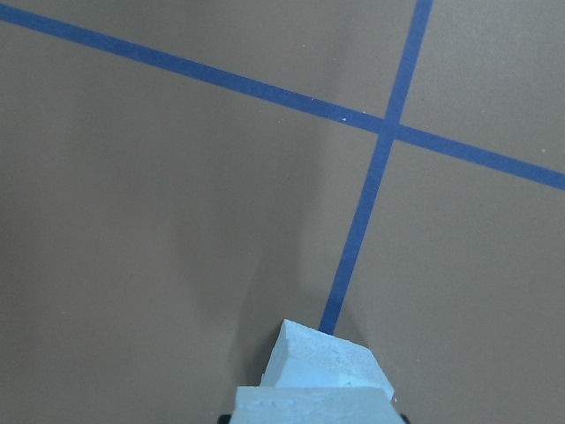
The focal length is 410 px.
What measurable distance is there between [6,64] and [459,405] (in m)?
0.364

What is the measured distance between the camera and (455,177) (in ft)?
0.860

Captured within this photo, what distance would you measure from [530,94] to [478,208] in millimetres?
79

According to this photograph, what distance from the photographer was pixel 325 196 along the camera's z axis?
0.262m

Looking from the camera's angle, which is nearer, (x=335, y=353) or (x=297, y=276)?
(x=335, y=353)

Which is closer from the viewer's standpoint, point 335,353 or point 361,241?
point 335,353

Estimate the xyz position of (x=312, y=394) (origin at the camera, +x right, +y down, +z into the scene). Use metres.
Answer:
(0.011, 0.069, 0.157)

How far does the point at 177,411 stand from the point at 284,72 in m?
0.229

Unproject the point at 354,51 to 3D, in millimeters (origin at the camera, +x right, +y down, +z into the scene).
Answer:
(45, -102, 259)

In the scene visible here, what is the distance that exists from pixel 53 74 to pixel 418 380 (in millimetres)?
305

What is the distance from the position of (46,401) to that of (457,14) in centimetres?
36.3

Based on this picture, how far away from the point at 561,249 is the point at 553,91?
0.102 m

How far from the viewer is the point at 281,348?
0.236 m

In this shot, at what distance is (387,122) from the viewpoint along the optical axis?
26.1 centimetres

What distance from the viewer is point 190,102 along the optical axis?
260 millimetres

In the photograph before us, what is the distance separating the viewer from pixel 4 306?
10.38 inches

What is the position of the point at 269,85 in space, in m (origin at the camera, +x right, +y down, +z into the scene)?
(-0.008, -0.081, 0.260)

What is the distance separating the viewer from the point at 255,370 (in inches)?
10.48

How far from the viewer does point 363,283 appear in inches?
10.42

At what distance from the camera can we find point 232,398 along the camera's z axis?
10.50 inches

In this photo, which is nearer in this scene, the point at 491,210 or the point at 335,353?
the point at 335,353
